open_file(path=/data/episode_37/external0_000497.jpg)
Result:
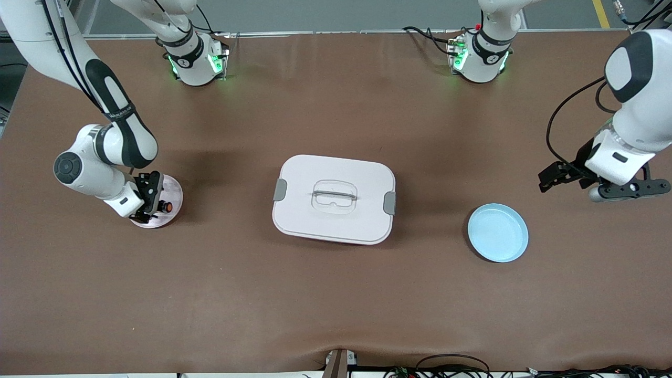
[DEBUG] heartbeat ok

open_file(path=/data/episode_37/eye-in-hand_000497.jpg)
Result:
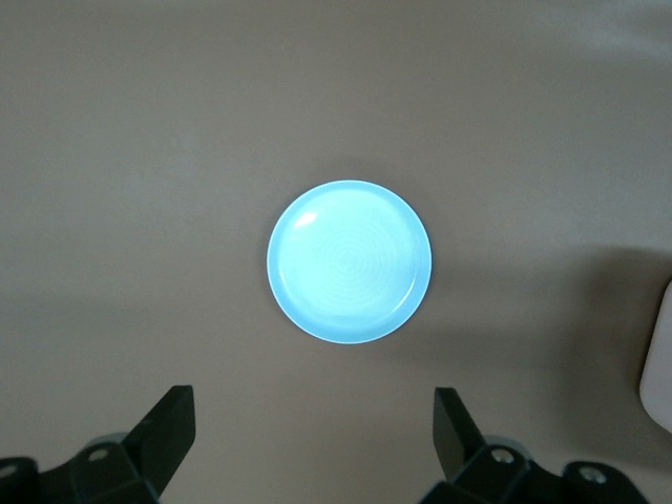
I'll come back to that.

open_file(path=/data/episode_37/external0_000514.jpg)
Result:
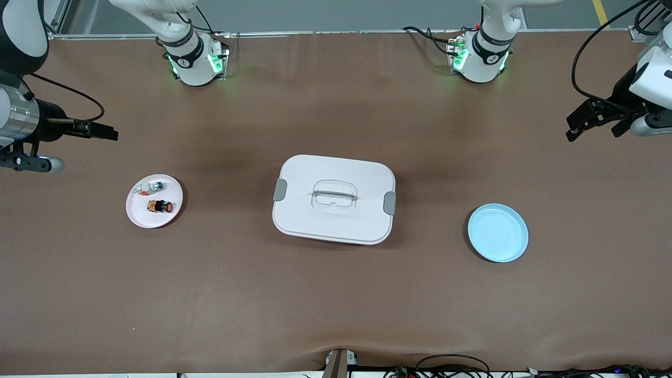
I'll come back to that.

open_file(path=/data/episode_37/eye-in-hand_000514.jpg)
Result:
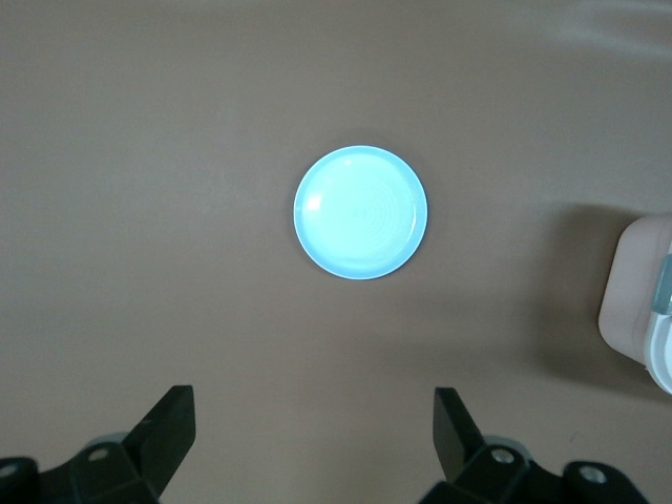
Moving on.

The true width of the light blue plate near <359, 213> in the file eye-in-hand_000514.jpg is 187 millimeters.
